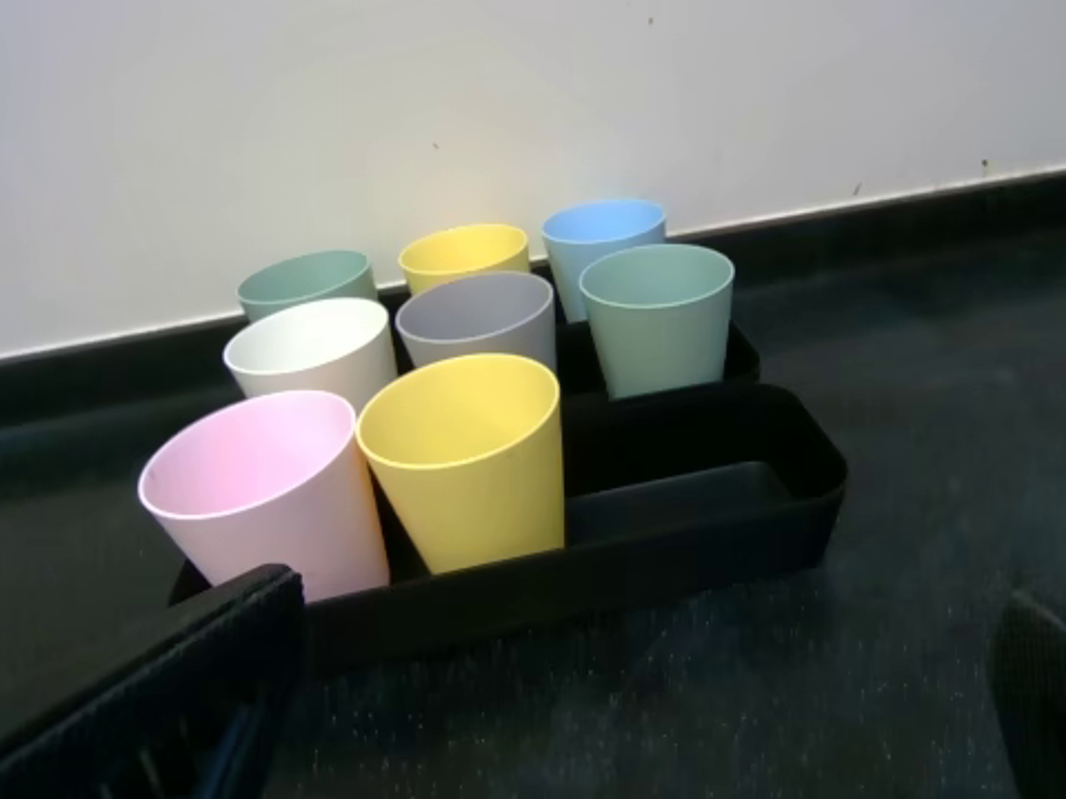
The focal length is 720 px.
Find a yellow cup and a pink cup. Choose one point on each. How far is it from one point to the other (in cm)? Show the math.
Yellow cup: at (460, 422), depth ≈ 32.5 cm
Pink cup: at (298, 509), depth ≈ 25.7 cm
Offset across the image ≈ 5.3 cm
Depth offset = 32.5 - 25.7 = 6.8 cm
Total distance = √(offset across the image² + depth offset²) = √(5.3² + 6.8²) = 8.6 cm
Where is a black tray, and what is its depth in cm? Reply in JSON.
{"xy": [707, 469], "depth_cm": 36.6}
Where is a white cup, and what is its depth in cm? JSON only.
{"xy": [267, 351], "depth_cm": 37.9}
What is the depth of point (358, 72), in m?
0.454
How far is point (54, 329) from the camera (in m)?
0.500
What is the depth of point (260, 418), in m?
0.312
